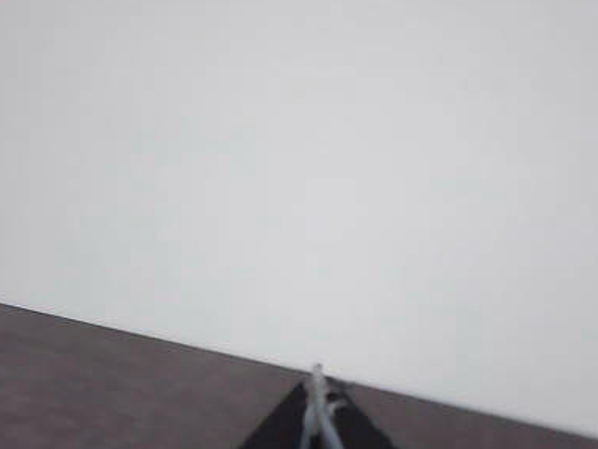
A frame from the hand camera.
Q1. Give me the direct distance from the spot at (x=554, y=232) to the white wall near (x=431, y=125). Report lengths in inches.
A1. About 6.8in

